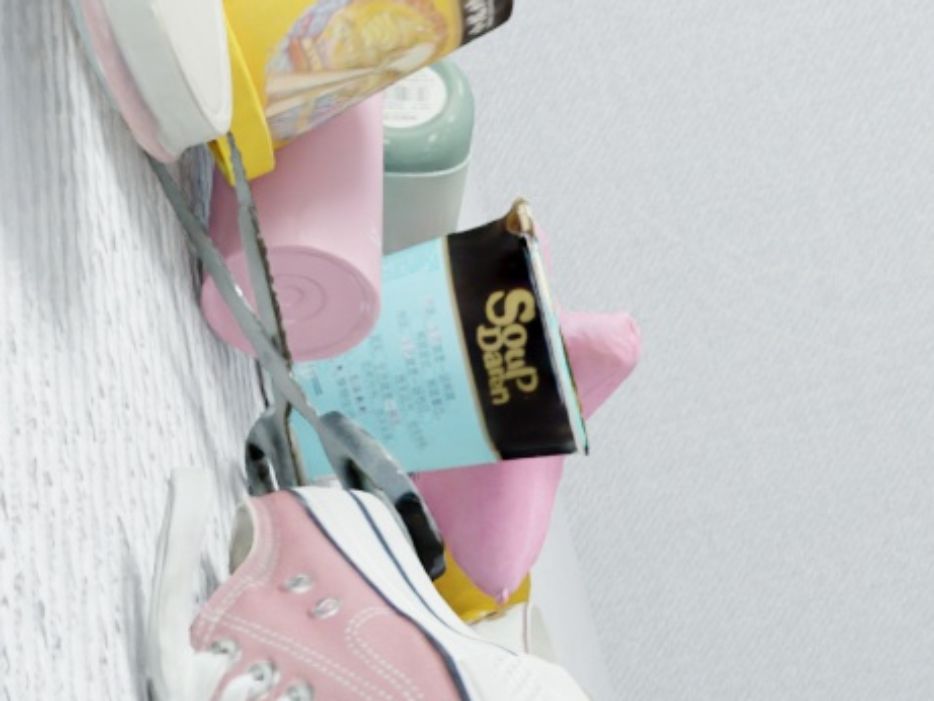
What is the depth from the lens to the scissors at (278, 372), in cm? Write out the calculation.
Edge pixels: (215, 141), (441, 577)
Real span across the view: about 16.4 cm
Span in pixels = sqrt((441 - 215)^2 + (577 - 141)^2) = 491 px
Focal length: about 1860 px
Depth = focal length * real span / span in pixels = 1860 * 16.4 / 491 = 62.1 cm
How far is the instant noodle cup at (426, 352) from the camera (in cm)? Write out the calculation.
Edge pixels: (302, 390), (559, 325)
Real span across the view: about 10.9 cm
Span in pixels = sqrt((559 - 302)^2 + (390 - 325)^2) = 265 px
Depth = focal length * real span / span in pixels = 1860 * 10.9 / 265 = 76.5 cm
